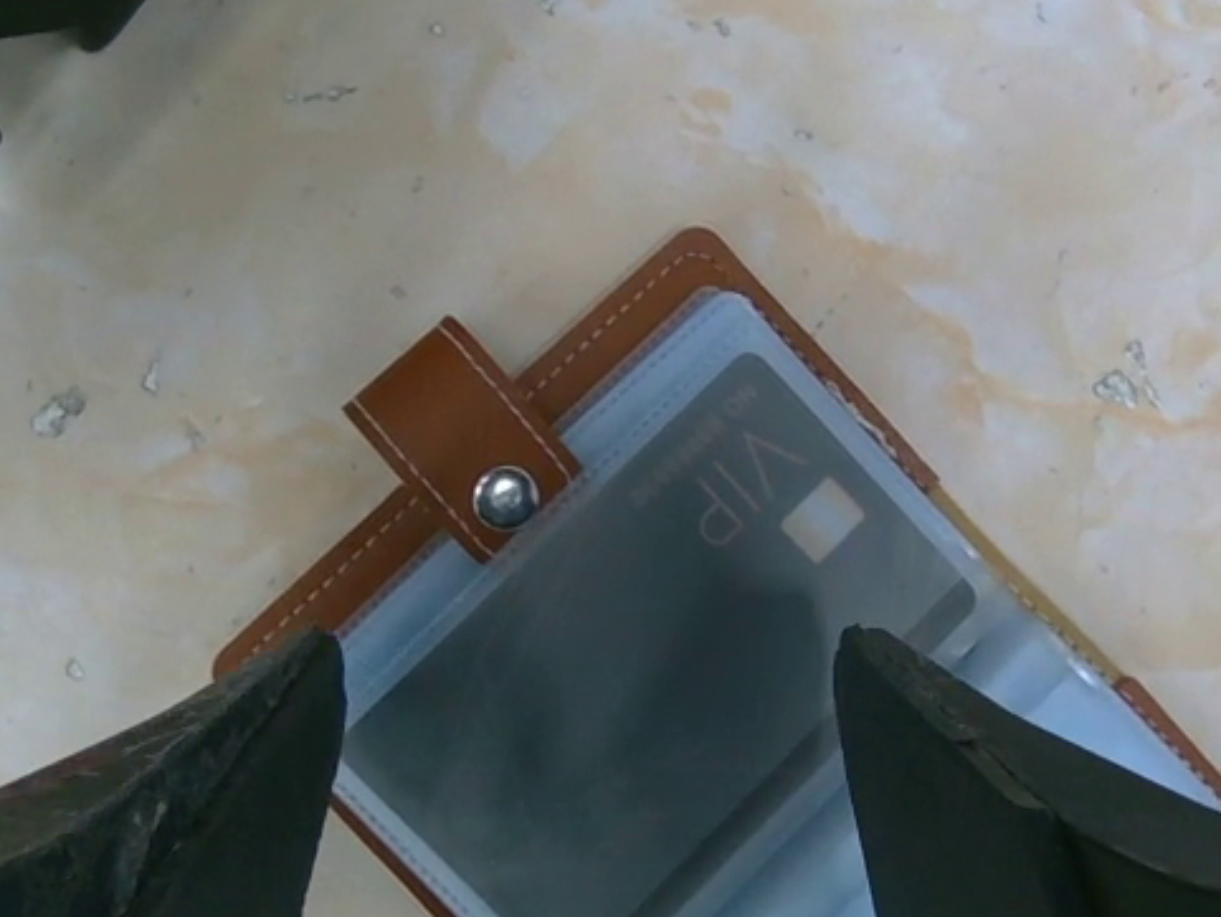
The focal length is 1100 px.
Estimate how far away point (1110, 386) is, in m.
0.184
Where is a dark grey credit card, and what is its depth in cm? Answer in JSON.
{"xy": [596, 735], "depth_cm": 16.3}
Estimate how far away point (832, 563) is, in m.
0.167
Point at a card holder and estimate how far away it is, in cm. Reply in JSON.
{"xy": [588, 616], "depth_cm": 16.3}
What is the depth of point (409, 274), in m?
0.174
